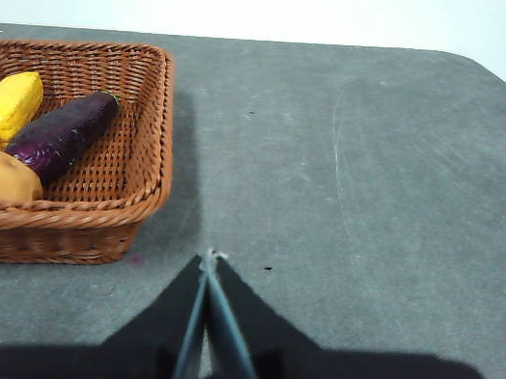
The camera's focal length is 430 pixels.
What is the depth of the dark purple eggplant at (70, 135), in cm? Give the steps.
True size ≈ 4.0 cm
Opposite edges: (48, 113), (85, 150)
Apparent size = sqrt((85 - 48)^2 + (150 - 113)^2) = 52 px
Distance = focal length * true size / apparent size = 430 * 4.0 / 52 = 33.1 cm
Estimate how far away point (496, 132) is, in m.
0.491
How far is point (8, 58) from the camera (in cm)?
43.4
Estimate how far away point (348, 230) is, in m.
0.332
